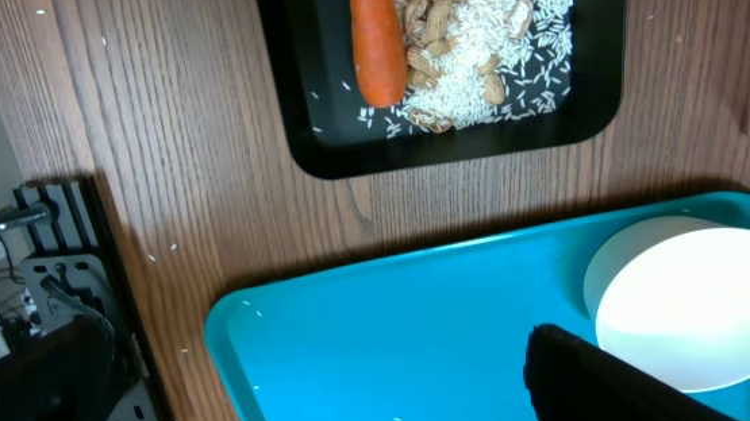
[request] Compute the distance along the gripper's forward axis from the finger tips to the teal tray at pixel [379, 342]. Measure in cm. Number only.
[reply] 19.1
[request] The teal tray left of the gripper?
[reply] no
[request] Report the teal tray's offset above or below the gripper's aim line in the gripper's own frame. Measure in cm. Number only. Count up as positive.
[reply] -19.6
